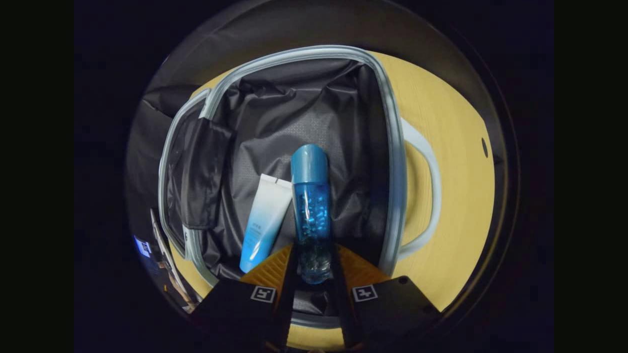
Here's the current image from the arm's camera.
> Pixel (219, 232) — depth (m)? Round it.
Around 0.17 meters.
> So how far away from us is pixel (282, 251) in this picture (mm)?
Maybe 128 millimeters.
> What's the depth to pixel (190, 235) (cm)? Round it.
Approximately 13 centimeters.
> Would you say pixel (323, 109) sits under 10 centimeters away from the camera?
nope
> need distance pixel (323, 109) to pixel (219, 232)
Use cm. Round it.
That's roughly 22 centimeters.
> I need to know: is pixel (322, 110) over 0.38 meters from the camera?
nope
